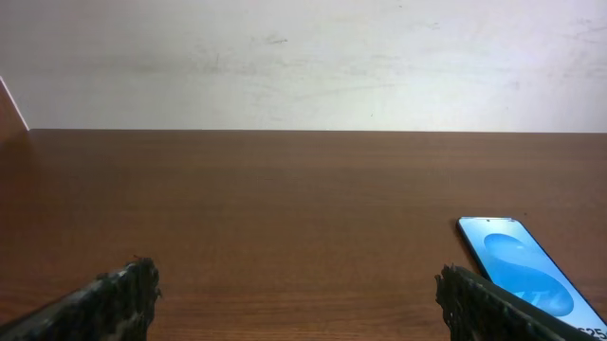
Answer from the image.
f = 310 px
After a 3.5 in push forward along its pointing axis, is the end effector still shy of the phone at (x=517, y=265)?
Answer:
yes
how far is the phone at (x=517, y=265) off the gripper centerline, left or right (inches)?
Answer:
8.5 in right
